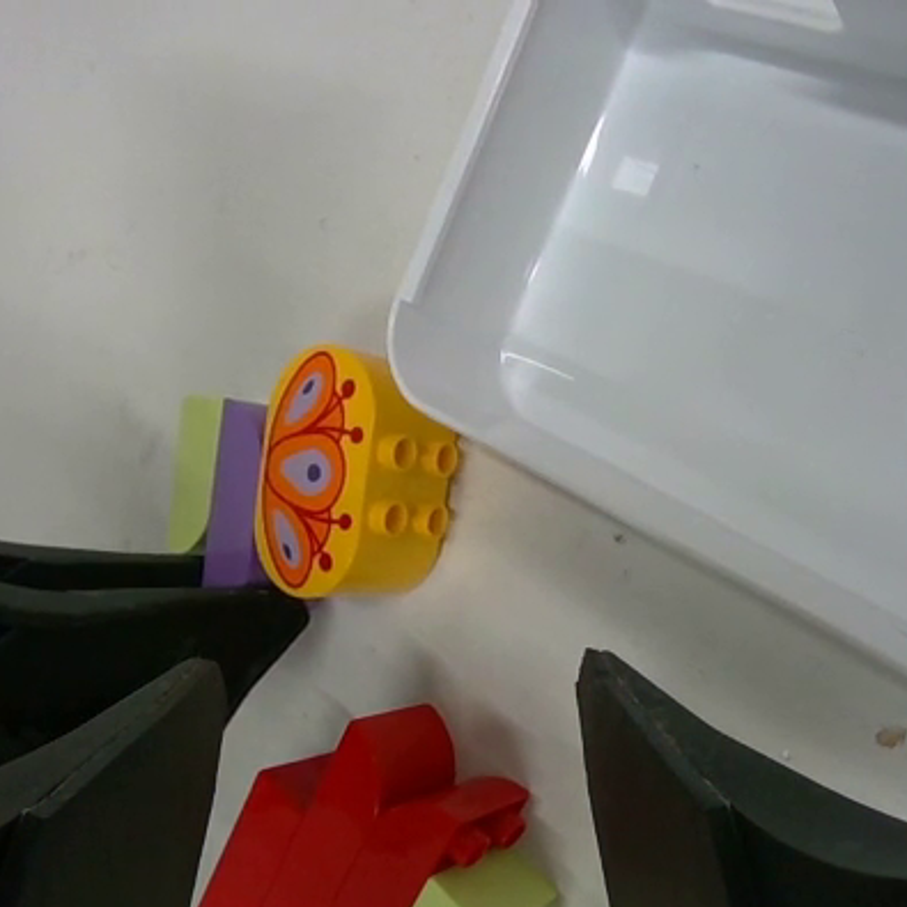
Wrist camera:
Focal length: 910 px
The purple block @ (230, 556) doesn't move. Which way, right or left, does the tray @ (791, 276) need to travel in the image to reach it?
left

With respect to the picture, does the purple block @ (230, 556) head down or up to reach the tray @ (791, 276)?
up

